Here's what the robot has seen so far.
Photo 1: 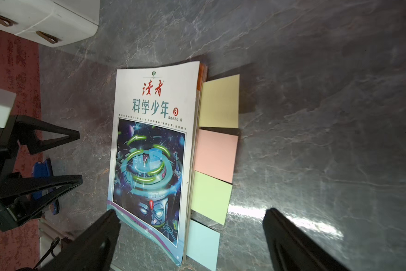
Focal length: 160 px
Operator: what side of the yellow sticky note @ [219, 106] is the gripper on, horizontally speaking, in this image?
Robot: left
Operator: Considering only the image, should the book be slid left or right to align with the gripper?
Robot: right
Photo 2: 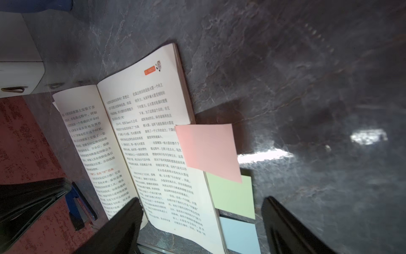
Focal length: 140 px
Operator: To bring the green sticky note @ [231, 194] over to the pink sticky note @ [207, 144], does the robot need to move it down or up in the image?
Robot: up
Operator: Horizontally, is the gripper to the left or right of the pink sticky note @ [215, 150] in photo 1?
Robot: left
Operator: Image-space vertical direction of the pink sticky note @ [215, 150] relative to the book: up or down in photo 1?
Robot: down
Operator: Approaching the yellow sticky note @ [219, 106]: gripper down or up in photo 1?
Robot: up
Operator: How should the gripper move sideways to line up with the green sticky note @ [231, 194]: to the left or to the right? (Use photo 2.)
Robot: right
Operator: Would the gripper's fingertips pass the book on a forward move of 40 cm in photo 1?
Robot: yes
